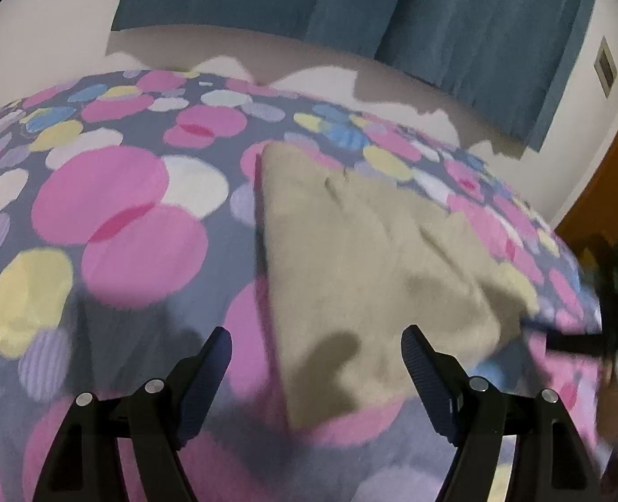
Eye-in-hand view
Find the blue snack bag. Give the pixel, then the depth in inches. Not in view.
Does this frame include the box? No.
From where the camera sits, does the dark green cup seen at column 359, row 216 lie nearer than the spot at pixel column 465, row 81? Not visible.
